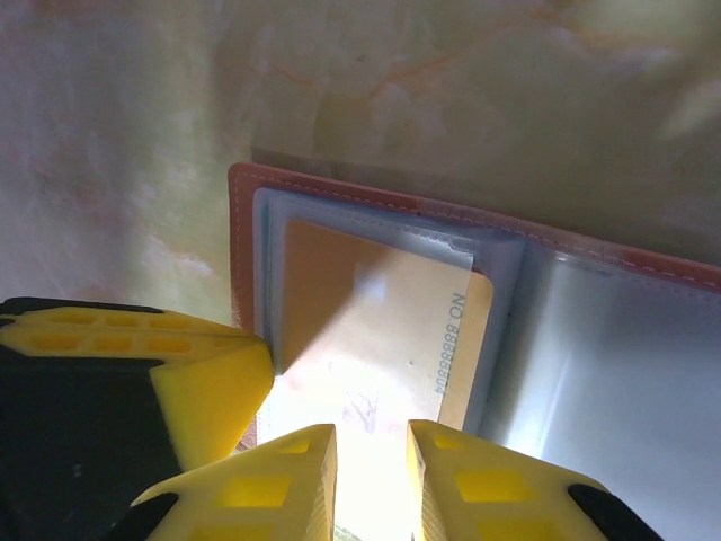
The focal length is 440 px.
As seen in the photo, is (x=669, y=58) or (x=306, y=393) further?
(x=306, y=393)

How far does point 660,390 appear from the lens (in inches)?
3.17

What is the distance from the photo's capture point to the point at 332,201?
4.32 inches

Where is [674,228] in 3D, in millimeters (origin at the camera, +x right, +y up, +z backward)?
(57, 8, -80)

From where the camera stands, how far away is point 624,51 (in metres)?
0.077

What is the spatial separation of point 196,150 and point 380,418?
98mm

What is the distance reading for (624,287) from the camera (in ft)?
0.273

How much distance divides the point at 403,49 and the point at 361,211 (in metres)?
0.037

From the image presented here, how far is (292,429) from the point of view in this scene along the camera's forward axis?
0.133 meters

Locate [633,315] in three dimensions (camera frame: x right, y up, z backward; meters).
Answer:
(0.051, -0.008, -0.083)

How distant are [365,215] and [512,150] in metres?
0.034

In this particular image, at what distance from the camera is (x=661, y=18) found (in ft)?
0.240

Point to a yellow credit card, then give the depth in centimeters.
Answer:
(383,327), 10.4 centimeters

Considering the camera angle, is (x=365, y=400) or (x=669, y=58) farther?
(x=365, y=400)

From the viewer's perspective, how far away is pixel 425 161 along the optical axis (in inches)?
3.97

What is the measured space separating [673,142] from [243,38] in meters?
0.104

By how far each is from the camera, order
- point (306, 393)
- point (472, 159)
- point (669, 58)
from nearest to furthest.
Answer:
point (669, 58)
point (472, 159)
point (306, 393)

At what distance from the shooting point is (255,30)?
0.376 feet
